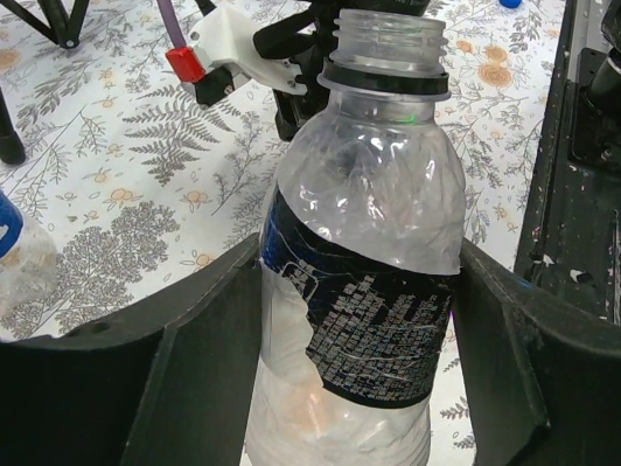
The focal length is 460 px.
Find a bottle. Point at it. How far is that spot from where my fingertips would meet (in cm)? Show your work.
Where the fingertips would meet: at (360, 245), depth ≈ 14.9 cm
Bottle: at (362, 244), depth ≈ 9.8 cm
Ahead = object depth - fingertip depth = 9.8 - 14.9 = -5.1 cm
Right of the fingertips ≈ 0.1 cm
Down from the fingertips ≈ -0.6 cm
Straight-line distance = √(ahead² + right² + down²) = √((-5.1)² + 0.1² + (-0.6)²) = 5.1 cm
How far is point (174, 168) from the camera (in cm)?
39.4
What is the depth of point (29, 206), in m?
0.356
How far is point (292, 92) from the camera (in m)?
0.290
